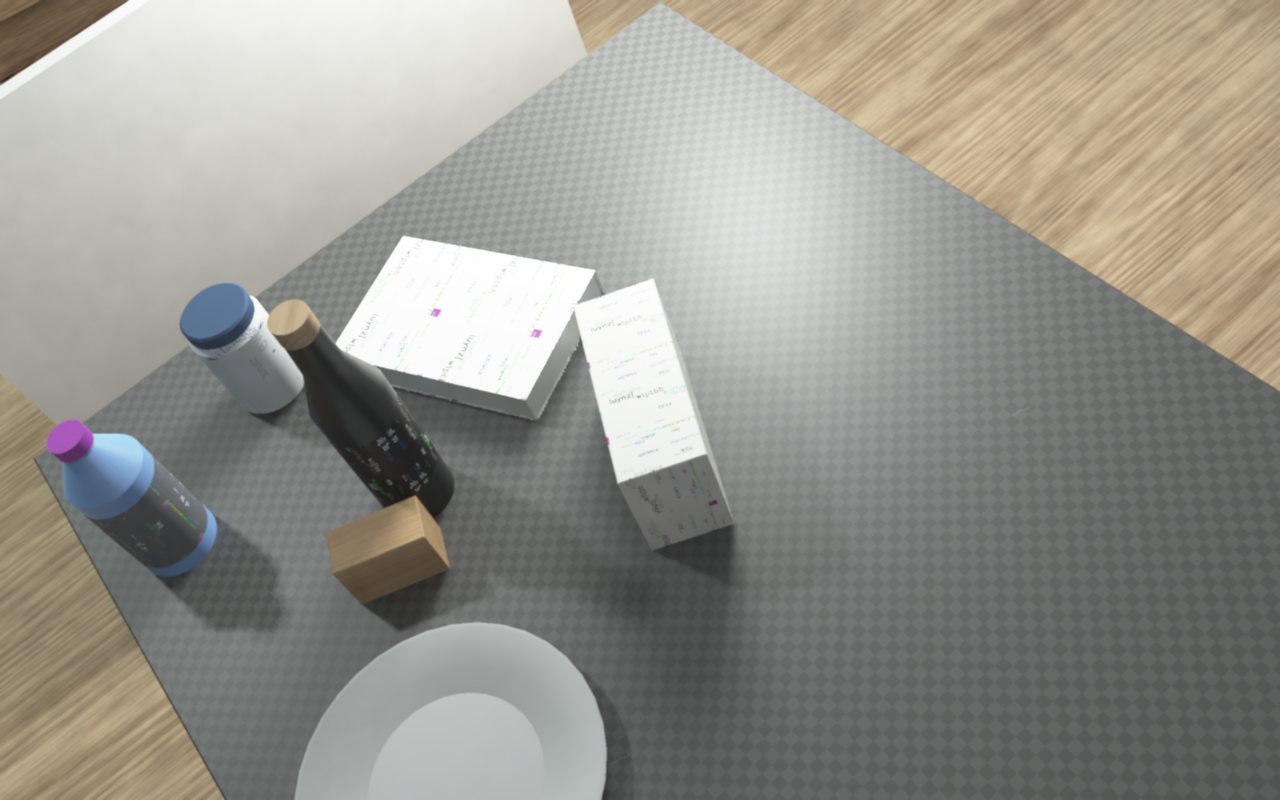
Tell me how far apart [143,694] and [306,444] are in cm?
89.1

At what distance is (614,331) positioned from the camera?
972mm

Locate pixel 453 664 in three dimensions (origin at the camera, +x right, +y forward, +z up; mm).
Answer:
(-135, 947, -191)

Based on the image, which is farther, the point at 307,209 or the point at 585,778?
the point at 307,209

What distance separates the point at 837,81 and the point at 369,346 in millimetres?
1275

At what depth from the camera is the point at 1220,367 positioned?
94.0 centimetres

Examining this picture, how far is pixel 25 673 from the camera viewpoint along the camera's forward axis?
1.89 m

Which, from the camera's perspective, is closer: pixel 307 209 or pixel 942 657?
pixel 942 657

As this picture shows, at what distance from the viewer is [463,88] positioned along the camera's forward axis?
1.56 m

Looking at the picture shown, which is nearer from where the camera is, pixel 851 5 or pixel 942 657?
pixel 942 657

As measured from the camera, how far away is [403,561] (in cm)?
98.2

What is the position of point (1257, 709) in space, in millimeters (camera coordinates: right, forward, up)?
(377, 801, -189)

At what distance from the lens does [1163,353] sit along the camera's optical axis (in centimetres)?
95.8

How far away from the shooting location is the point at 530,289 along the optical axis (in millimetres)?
1109

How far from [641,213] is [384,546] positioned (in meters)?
0.39

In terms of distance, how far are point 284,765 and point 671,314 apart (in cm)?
46.3

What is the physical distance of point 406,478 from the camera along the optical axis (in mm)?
992
